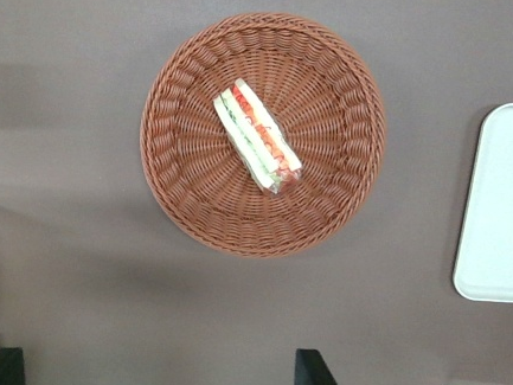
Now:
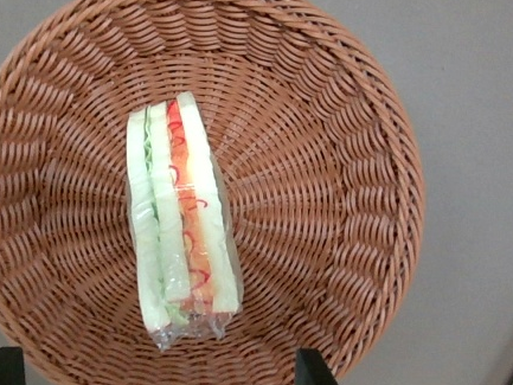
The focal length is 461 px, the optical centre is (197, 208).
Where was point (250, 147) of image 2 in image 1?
[282, 90]
